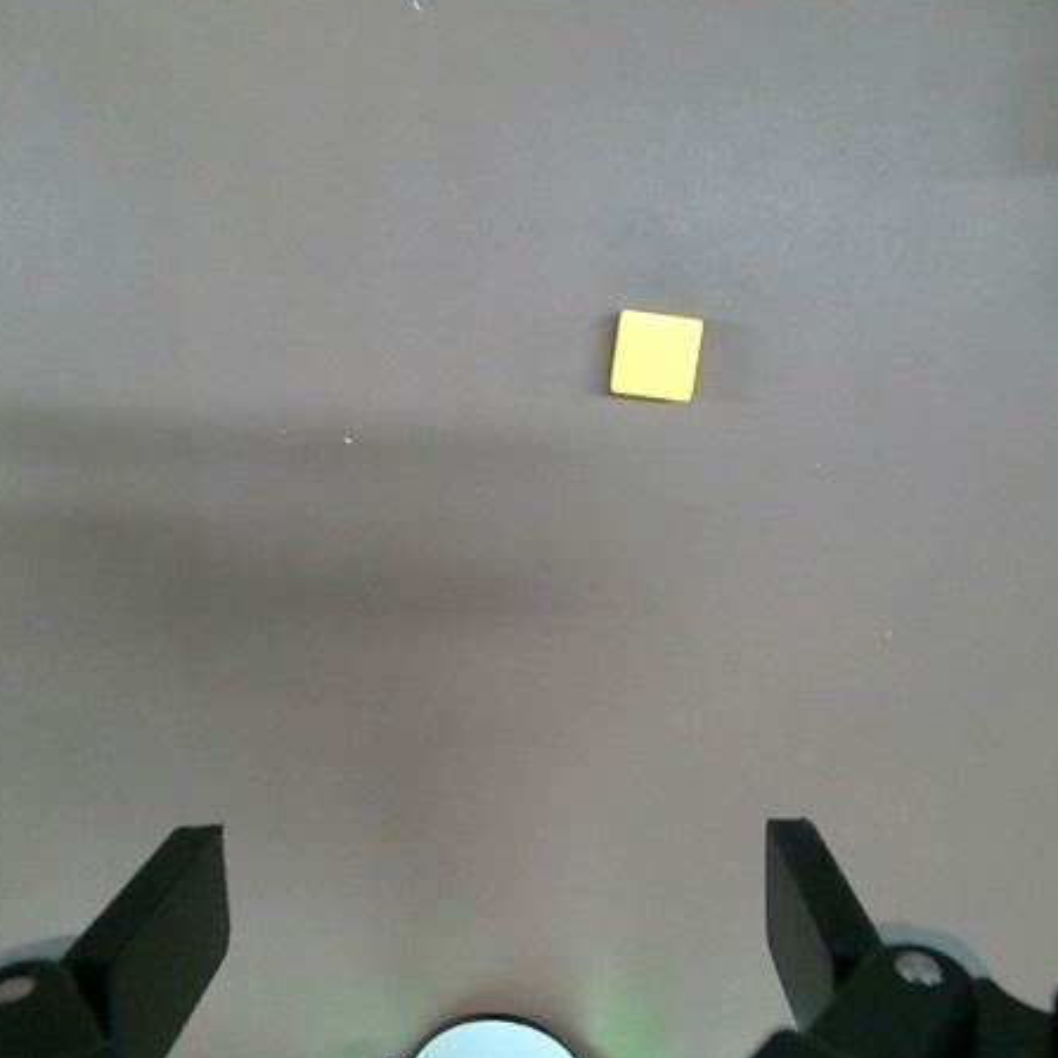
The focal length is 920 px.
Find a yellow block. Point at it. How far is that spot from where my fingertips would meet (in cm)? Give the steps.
Where the fingertips would meet: at (496, 838), depth ≈ 16.4 cm
Yellow block: at (654, 342), depth ≈ 55.6 cm
Ahead = object depth - fingertip depth = 55.6 - 16.4 = 39.2 cm
Right of the fingertips ≈ 7.0 cm
Down from the fingertips ≈ -15.9 cm
Straight-line distance = √(ahead² + right² + down²) = √(39.2² + 7.0² + (-15.9)²) = 42.9 cm
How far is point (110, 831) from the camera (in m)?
0.704
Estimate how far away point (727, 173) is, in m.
0.572
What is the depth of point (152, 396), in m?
0.625
